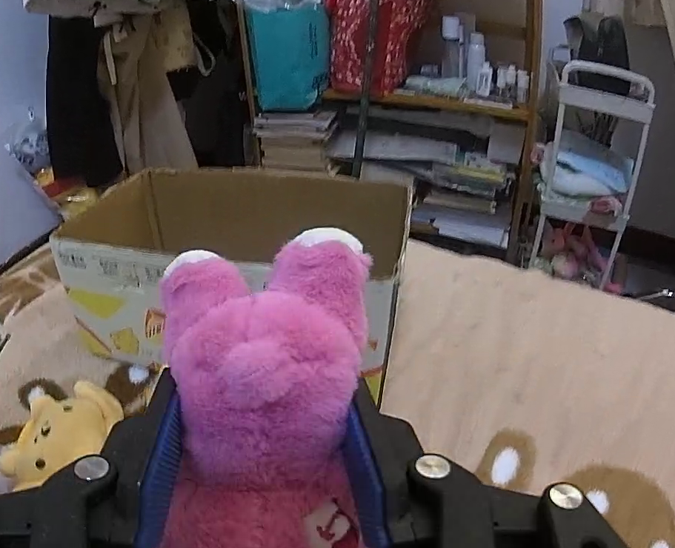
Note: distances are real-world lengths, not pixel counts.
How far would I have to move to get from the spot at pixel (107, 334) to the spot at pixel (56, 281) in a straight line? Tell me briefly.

About 18.9 cm, straight-line.

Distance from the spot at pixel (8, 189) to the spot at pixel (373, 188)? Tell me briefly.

117.3 cm

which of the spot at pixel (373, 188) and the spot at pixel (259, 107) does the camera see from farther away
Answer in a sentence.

The spot at pixel (259, 107) is the farther one.

